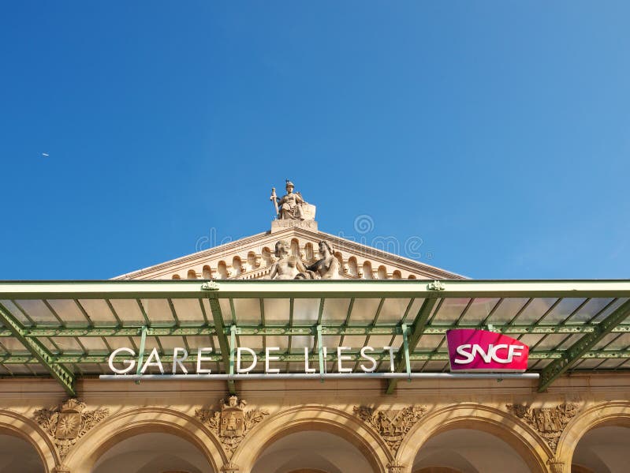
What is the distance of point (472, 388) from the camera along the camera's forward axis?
18.6 m

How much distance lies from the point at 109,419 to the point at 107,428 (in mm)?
240

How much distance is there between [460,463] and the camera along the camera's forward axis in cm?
2228

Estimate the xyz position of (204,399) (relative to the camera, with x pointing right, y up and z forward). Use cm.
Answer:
(-310, -459, 1809)

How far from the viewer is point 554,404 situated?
18.7 metres

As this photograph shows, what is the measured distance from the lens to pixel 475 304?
53.5 feet

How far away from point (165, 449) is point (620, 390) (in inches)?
565

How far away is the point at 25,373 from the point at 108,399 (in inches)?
101

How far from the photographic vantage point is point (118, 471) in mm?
20995

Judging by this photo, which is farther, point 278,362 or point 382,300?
point 278,362

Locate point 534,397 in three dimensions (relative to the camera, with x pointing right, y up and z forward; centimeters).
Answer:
(639, -468, 1871)

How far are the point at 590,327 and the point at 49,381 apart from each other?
14.9 m

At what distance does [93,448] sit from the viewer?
1742 centimetres

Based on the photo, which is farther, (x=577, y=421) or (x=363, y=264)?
(x=363, y=264)

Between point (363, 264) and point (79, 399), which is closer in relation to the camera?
point (79, 399)

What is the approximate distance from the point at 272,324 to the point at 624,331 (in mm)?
9256

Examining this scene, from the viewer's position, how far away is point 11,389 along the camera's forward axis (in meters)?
18.2

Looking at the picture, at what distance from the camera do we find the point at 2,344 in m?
17.0

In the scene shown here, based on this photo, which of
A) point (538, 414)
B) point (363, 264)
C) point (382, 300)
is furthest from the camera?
point (363, 264)

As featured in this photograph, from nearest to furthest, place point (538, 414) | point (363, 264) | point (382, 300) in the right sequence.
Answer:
point (382, 300) → point (538, 414) → point (363, 264)

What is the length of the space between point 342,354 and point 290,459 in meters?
6.01

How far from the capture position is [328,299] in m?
16.0

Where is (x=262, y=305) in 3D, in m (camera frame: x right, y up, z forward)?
(-1.31, -1.75, 16.19)
